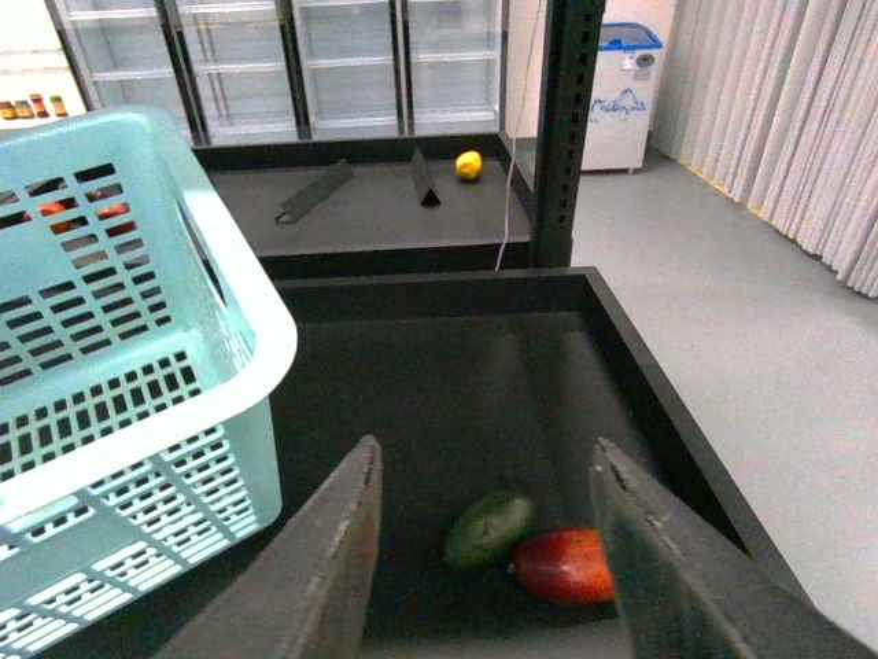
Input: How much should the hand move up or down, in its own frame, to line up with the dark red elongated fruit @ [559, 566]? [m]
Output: The TCP, moving up or down in the gripper frame to center on the dark red elongated fruit @ [559, 566], needs to go 0.331 metres down.
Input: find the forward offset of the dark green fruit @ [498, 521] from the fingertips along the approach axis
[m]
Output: Something like 0.277 metres.
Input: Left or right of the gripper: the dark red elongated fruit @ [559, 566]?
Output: For the dark red elongated fruit @ [559, 566], it's right.
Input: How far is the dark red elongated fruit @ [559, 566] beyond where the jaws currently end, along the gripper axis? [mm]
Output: 226 millimetres in the pointing direction.
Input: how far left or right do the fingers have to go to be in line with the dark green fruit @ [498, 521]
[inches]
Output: About 1.8 inches right, I think.
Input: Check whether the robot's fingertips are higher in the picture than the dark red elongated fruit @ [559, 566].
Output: Yes.
